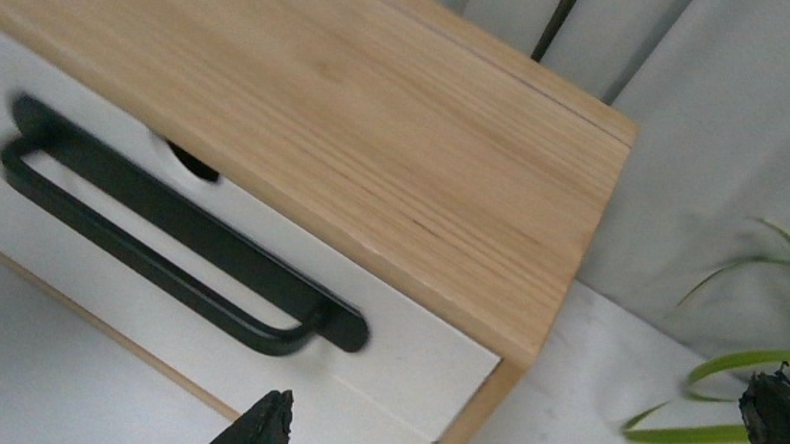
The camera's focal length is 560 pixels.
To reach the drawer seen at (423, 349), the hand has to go left.
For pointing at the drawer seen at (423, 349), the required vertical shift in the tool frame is down.
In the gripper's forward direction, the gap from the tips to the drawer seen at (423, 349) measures 118 mm.
